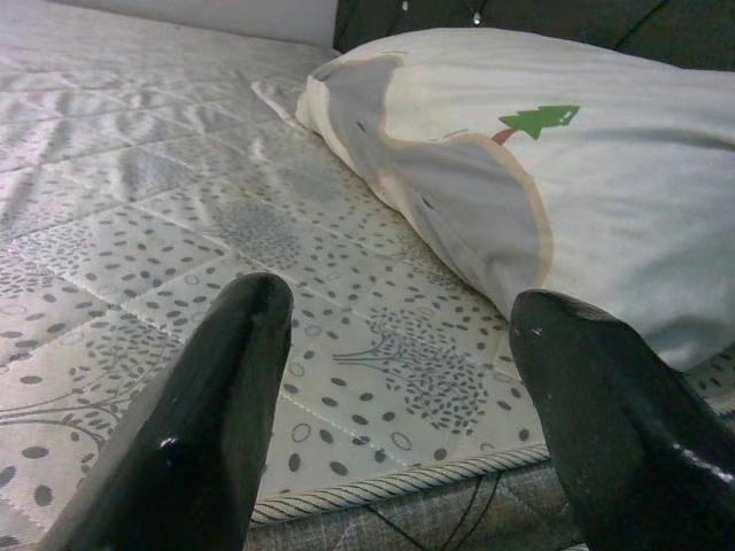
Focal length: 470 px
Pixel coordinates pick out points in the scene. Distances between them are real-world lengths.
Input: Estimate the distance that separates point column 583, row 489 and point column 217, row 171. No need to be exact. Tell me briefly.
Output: 47 cm
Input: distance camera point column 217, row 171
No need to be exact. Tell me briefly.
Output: About 48 cm from the camera.
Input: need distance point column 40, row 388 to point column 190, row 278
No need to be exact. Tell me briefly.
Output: Looks like 11 cm.
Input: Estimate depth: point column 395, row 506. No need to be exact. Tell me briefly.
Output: Somewhere near 21 cm.
